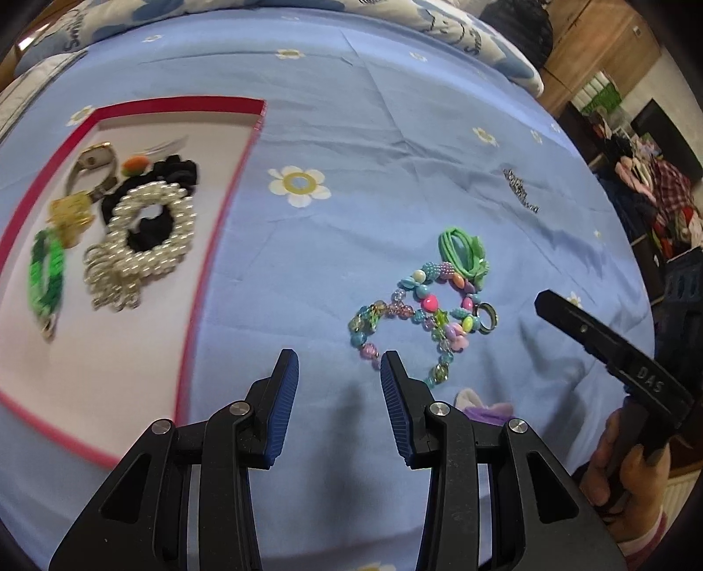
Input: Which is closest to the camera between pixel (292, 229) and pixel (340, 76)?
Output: pixel (292, 229)
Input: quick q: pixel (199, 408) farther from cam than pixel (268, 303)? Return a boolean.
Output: False
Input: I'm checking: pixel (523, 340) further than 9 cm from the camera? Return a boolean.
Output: True
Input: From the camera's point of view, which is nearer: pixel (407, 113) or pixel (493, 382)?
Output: pixel (493, 382)
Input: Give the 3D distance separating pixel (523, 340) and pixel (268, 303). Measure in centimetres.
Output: 20.6
